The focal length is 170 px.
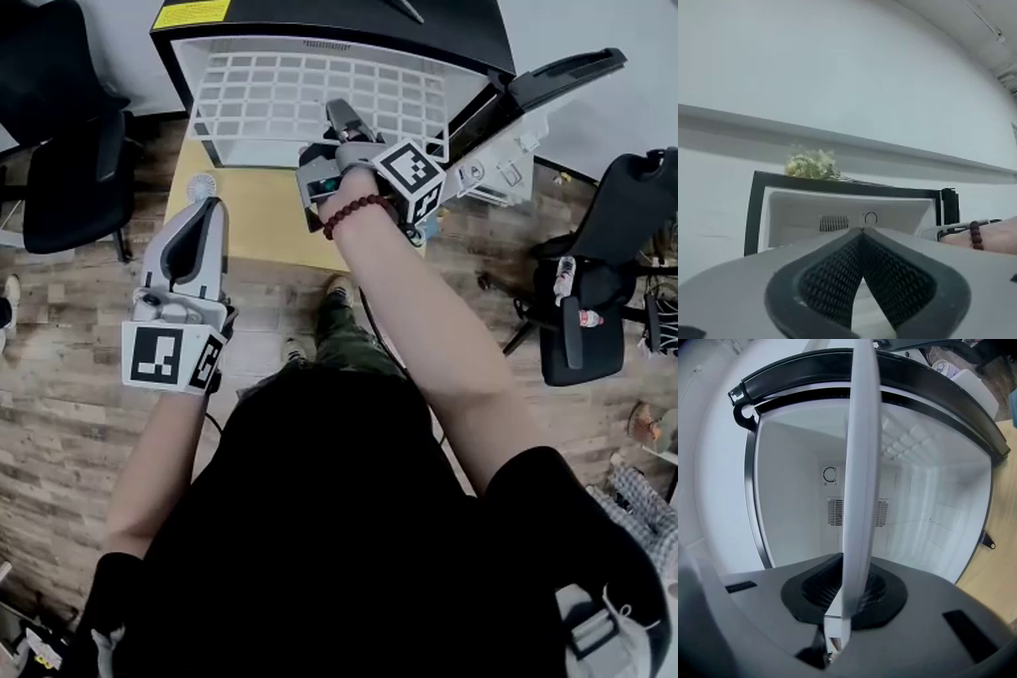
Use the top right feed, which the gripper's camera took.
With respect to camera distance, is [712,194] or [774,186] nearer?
[774,186]

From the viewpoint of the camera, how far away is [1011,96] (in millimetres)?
1953

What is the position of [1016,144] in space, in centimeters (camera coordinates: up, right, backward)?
(24.9, 220.8, -159.0)

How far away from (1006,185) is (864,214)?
1979 millimetres

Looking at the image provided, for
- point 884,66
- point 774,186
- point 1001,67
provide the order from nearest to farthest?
point 774,186
point 884,66
point 1001,67

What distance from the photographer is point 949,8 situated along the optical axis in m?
1.09

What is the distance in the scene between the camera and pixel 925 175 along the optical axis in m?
1.03

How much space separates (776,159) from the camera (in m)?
0.76

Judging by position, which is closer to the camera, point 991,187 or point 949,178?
point 949,178

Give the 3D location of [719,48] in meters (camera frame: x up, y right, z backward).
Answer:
(0.559, -0.643, -0.598)

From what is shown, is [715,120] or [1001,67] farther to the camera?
[1001,67]

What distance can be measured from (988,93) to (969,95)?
2.008 ft

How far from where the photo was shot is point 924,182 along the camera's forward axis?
101.4 centimetres

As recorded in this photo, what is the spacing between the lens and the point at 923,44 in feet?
3.78

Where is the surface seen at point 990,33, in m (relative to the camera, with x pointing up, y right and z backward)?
(1.593, 1.705, -1.198)

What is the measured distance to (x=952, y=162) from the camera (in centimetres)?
111.7

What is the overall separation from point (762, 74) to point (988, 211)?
1951mm

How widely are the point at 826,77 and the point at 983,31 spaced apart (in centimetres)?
210.9

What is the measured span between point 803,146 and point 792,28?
68.4 centimetres

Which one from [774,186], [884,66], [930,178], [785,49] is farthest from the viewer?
[930,178]

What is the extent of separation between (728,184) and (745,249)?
0.59m

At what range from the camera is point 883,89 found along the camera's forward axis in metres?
0.88

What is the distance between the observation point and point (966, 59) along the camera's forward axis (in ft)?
4.75
